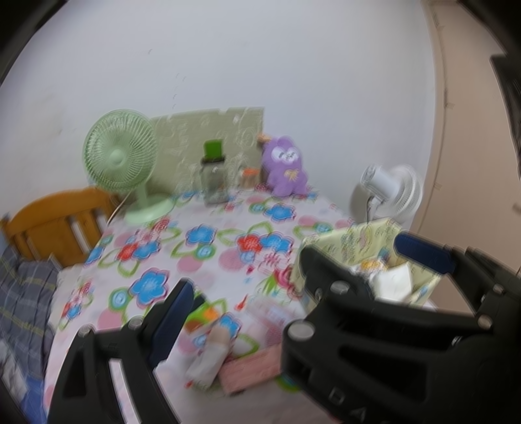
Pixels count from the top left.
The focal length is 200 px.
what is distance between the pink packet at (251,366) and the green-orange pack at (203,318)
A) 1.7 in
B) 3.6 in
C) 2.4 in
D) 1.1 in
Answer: B) 3.6 in
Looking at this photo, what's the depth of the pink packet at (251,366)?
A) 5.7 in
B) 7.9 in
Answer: B) 7.9 in
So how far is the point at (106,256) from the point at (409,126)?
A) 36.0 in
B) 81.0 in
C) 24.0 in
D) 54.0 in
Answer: D) 54.0 in
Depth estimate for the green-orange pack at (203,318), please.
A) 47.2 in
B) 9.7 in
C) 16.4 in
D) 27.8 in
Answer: B) 9.7 in
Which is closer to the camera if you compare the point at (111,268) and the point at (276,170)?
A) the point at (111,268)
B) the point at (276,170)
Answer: A) the point at (111,268)
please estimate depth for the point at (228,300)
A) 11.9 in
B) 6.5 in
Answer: A) 11.9 in
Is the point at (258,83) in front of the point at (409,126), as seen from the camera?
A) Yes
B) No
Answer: A) Yes
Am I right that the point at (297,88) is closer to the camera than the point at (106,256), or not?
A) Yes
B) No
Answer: B) No
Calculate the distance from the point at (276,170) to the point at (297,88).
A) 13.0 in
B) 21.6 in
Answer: A) 13.0 in
